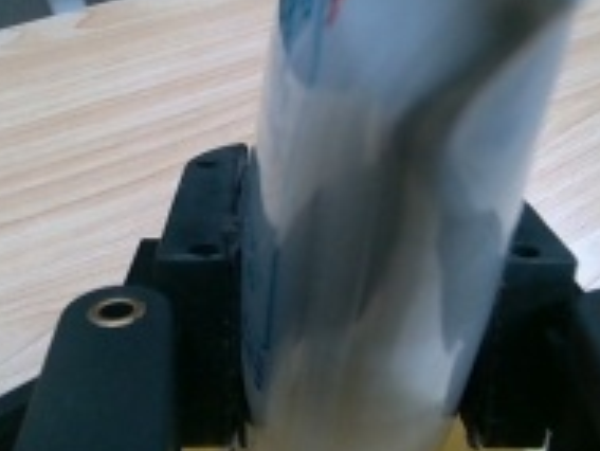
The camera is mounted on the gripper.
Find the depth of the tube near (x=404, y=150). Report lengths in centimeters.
Close to 5.5 cm.
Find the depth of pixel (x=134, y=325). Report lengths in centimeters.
Close to 7.1 cm.
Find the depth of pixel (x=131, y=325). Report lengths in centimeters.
Close to 7.1 cm.
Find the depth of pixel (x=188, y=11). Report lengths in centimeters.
Close to 36.6 cm.
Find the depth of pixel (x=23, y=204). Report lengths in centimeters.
Close to 28.3 cm.
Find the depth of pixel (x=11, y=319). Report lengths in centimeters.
Close to 25.4 cm.
